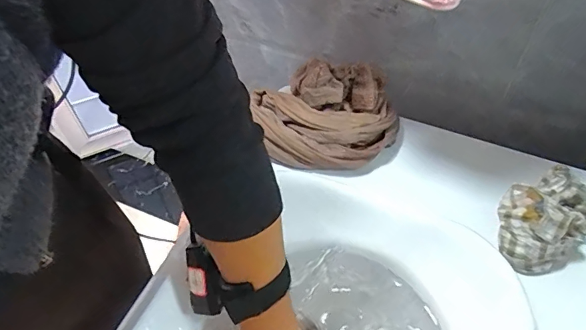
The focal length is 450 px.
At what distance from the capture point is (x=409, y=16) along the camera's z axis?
0.578 meters

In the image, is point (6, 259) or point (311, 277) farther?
point (311, 277)

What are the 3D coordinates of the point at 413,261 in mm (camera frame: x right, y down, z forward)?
(134, 106, 491)

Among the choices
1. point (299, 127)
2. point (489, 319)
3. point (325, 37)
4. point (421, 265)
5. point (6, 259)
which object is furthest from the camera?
point (325, 37)

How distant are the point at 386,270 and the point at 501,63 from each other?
0.314 metres

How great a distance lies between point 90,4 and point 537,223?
44.3 centimetres

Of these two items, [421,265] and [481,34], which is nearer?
[421,265]

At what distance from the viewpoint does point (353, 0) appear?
57.4 centimetres

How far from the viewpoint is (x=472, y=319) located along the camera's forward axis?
0.448 metres

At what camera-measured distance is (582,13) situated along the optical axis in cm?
49.2

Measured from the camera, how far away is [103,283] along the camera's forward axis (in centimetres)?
58.7

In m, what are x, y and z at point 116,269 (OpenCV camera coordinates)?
(-0.234, 0.139, 0.613)

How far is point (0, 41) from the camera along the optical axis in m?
0.225

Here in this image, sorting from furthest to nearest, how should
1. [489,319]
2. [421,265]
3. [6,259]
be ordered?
1. [421,265]
2. [489,319]
3. [6,259]

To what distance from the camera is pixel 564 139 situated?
59.7 centimetres

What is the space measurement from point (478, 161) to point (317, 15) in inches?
11.59

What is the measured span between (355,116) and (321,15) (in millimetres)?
160

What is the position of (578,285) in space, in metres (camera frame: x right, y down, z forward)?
(0.311, 0.131, 0.476)

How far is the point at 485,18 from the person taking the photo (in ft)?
1.793

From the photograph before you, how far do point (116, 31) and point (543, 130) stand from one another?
1.870 feet

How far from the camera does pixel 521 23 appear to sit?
532mm

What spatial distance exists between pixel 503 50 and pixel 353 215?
29.3 cm

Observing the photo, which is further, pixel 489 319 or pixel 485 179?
pixel 485 179
